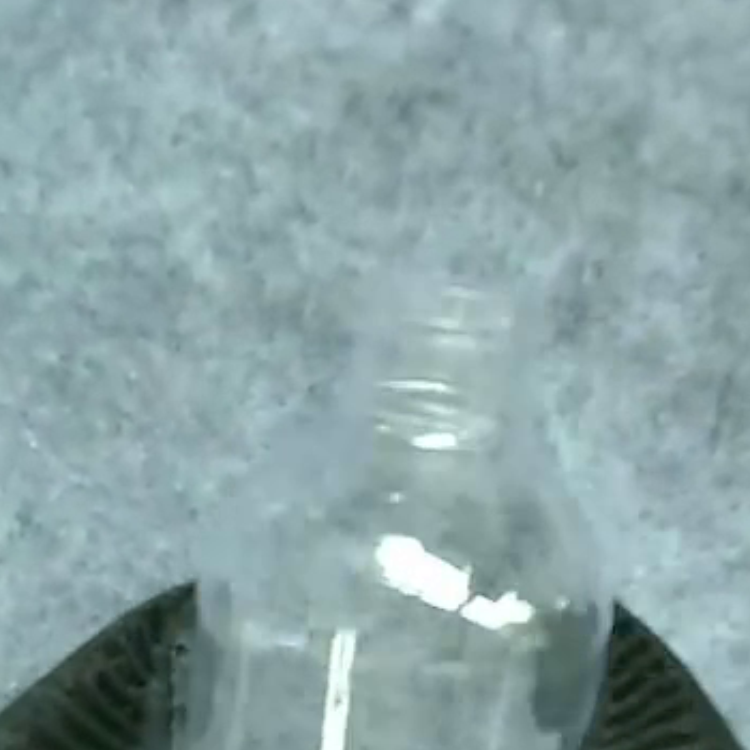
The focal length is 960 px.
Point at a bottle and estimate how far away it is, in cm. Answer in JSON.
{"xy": [393, 680], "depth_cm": 11.9}
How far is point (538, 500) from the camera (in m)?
0.115
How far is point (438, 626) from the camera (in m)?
0.118
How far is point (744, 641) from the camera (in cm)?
12.5
